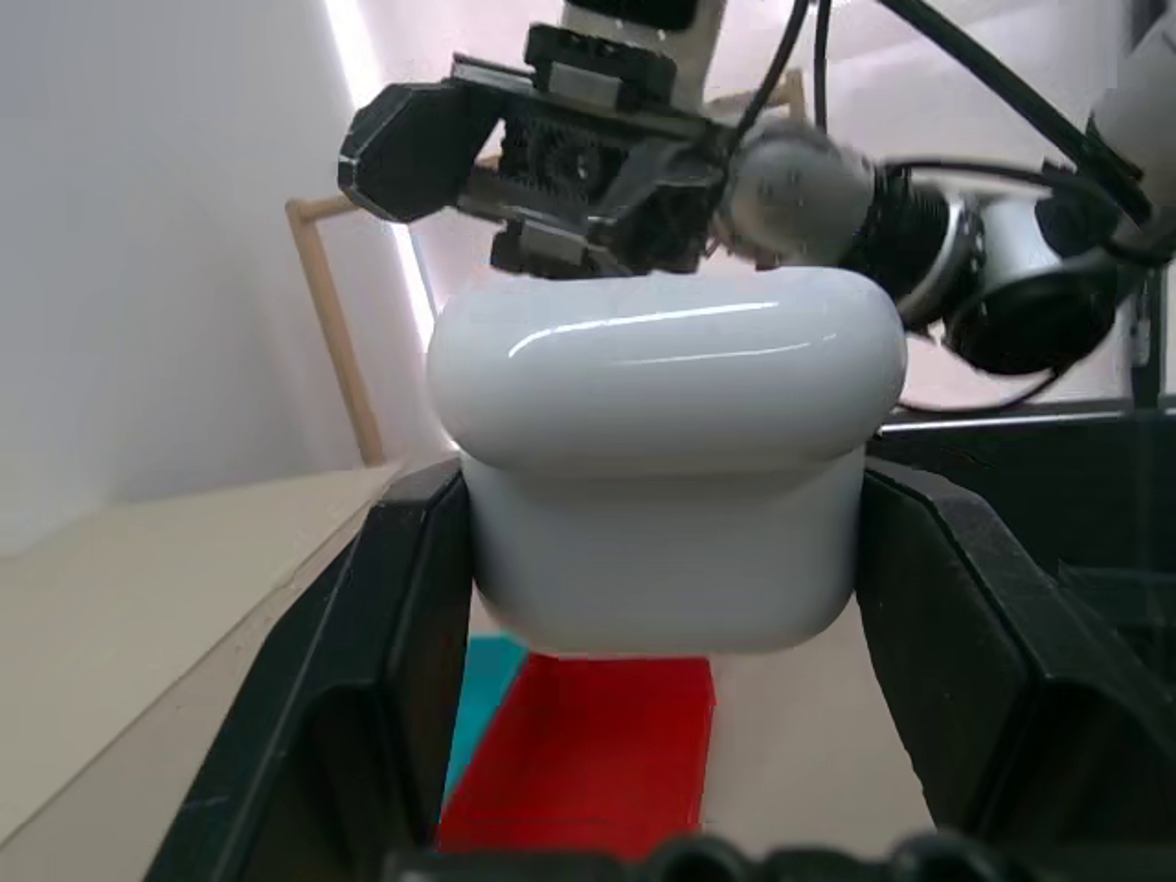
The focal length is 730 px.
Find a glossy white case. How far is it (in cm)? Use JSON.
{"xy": [658, 432], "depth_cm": 7.6}
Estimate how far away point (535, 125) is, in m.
0.187
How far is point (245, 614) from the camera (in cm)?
48.9
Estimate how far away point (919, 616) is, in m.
0.076
